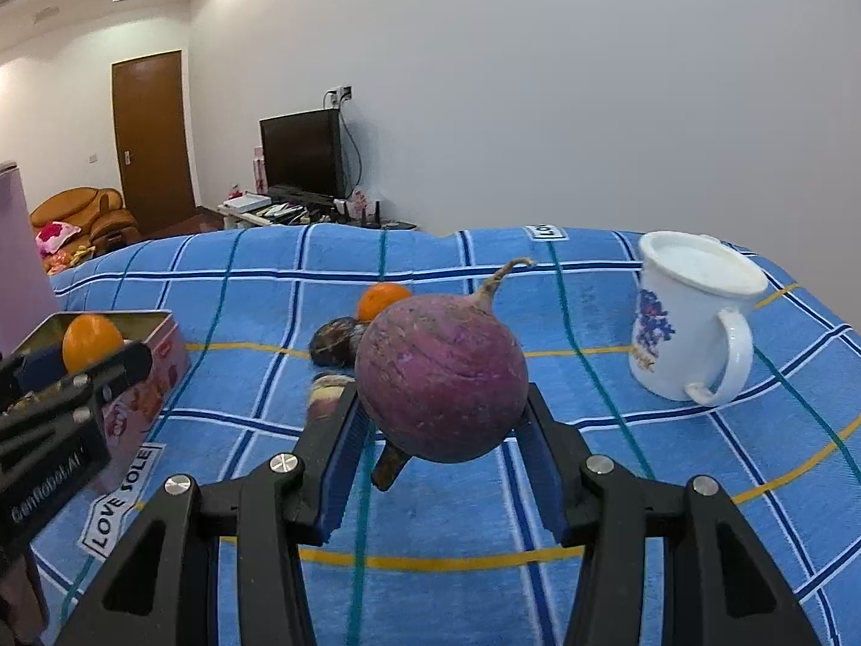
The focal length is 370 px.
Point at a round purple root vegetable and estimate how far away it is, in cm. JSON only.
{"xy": [442, 374], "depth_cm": 8.8}
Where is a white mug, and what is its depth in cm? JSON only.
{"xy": [698, 295], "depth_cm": 18.2}
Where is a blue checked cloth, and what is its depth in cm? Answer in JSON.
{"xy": [499, 541], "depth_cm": 14.5}
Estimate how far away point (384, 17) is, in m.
1.298
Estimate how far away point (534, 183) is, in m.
1.218
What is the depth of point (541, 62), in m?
1.019
